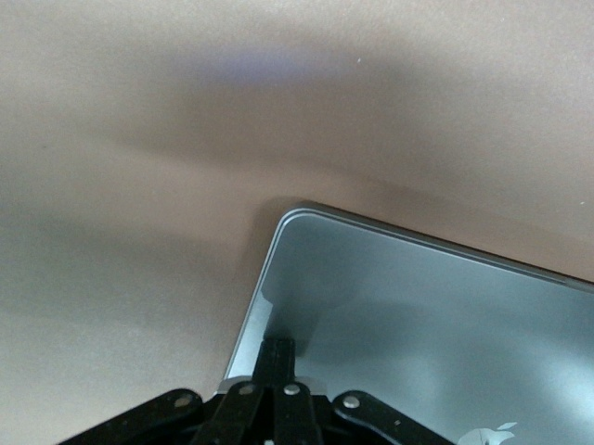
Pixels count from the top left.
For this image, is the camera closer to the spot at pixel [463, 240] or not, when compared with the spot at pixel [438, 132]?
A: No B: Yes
A: No
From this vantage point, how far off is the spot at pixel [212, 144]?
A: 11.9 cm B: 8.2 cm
A: 11.9 cm
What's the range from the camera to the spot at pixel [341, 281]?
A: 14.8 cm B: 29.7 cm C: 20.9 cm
A: 14.8 cm
